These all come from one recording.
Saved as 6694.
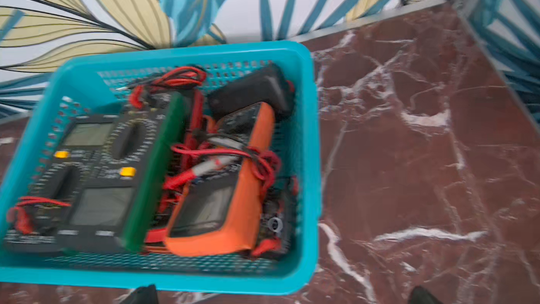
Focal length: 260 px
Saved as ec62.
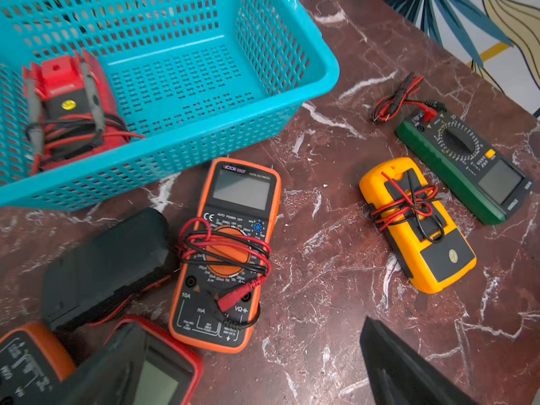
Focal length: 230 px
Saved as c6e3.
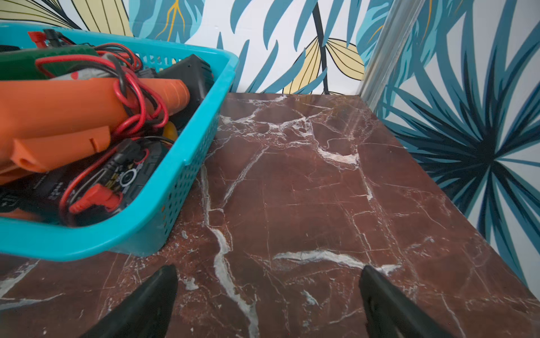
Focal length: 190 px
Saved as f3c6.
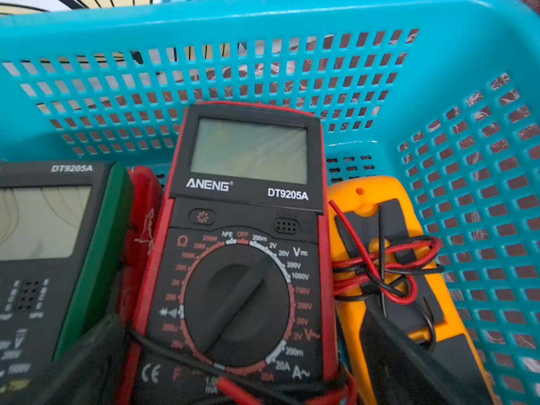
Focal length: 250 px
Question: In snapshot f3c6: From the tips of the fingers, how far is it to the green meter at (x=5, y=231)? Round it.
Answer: 11 cm

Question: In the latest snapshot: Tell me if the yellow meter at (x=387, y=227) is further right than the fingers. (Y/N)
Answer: Y

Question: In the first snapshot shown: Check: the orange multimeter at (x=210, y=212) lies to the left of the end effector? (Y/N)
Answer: Y

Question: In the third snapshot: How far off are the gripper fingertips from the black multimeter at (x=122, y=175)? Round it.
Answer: 12 cm

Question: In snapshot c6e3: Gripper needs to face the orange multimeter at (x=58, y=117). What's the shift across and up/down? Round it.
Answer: Left: 11 cm, up: 6 cm

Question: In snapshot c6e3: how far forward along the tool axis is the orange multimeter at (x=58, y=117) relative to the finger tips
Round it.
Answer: 4 cm

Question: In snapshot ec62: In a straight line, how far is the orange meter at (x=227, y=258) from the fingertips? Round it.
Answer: 12 cm

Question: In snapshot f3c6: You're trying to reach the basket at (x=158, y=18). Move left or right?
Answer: Left

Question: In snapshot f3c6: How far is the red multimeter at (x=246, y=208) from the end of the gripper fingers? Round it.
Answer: 5 cm

